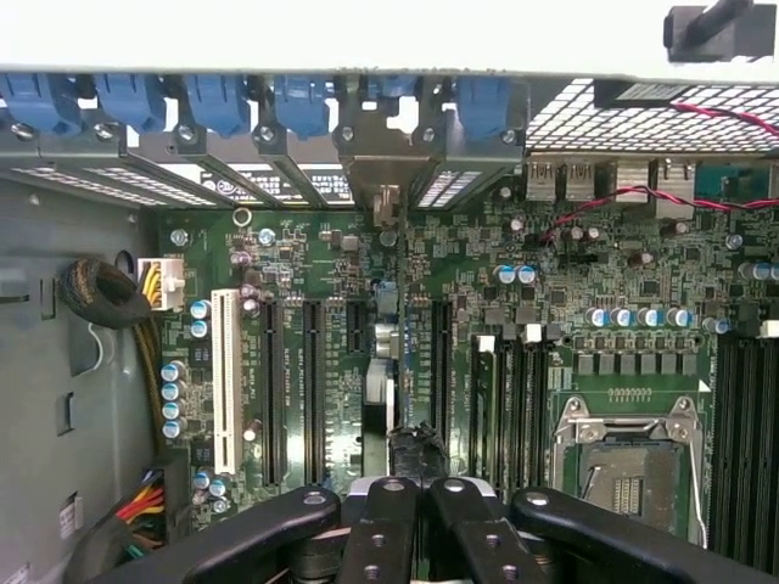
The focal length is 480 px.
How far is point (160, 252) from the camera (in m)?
0.23
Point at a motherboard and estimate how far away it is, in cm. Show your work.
Position in the image: (533, 353)
Endpoints: (163, 348), (720, 366)
Apparent size = √((720 − 163)² + (366 − 348)²) = 557 px
Real size ≈ 27.6 cm
Distance from the camera = focal length × real size / apparent size = 480 × 27.6 / 557 = 23.8 cm
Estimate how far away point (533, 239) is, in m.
0.23
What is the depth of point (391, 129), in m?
0.12
